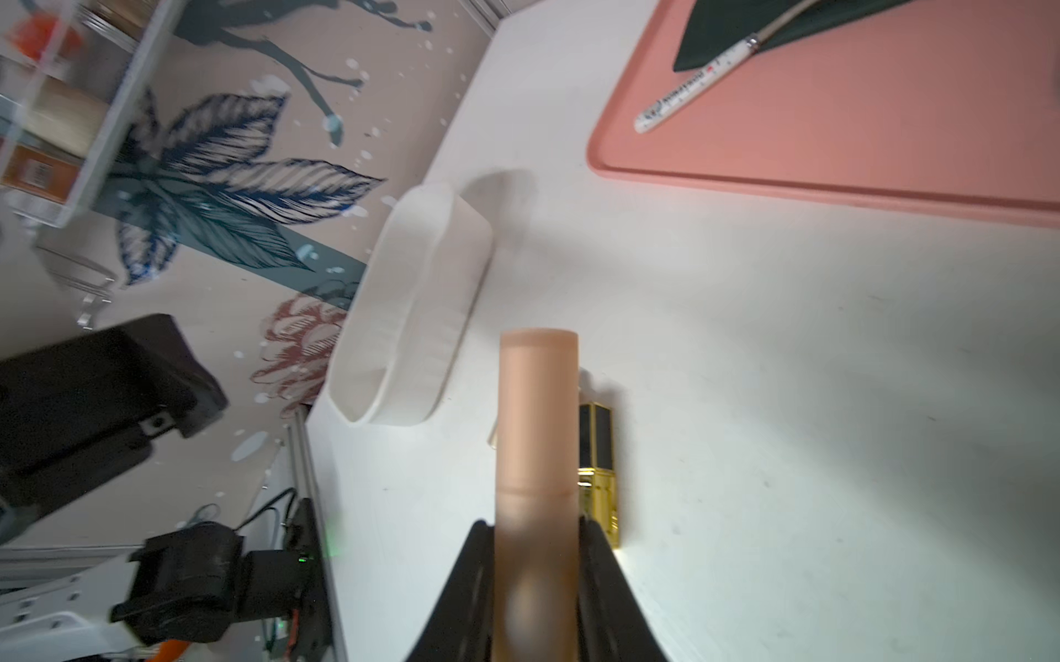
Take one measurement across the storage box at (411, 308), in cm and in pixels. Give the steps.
Real size ~ 20.9 cm
Edge pixels: (368, 422), (456, 194)
Size in the image = sqrt((456 - 368)**2 + (422 - 194)**2) = 244 px
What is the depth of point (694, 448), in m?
0.198
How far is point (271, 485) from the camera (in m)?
0.641
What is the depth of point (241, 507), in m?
0.690
